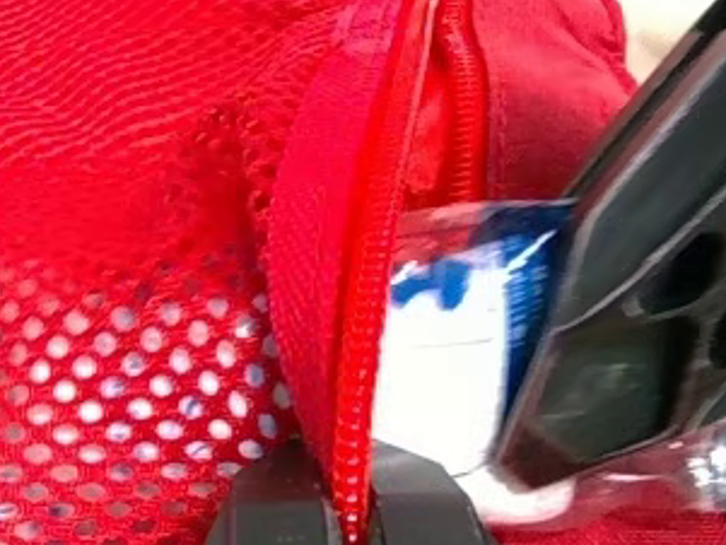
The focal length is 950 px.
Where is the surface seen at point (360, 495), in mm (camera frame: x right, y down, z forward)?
(0, 18, 74)

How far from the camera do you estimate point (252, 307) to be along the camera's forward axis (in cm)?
10.8

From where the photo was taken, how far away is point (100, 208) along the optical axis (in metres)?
0.124

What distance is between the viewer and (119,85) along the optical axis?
14.7 centimetres

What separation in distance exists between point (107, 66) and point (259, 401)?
7.4cm

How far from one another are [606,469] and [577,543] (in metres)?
0.012

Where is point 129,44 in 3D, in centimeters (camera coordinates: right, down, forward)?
(-3.8, -3.7, 15.5)

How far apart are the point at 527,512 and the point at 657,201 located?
0.036m

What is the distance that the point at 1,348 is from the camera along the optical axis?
0.349ft

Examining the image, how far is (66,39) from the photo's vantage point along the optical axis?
15.6cm

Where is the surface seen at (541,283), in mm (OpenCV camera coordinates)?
(17, 1, 98)

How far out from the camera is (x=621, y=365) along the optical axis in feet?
0.334

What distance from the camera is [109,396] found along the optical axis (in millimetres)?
102

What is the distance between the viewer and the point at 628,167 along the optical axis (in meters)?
0.100

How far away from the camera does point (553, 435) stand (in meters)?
0.102

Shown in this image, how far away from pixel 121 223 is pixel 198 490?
0.040 m

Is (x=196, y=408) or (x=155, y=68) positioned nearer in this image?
(x=196, y=408)

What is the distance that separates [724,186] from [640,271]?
10mm

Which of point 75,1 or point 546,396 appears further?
point 75,1

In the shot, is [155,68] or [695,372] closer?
[695,372]
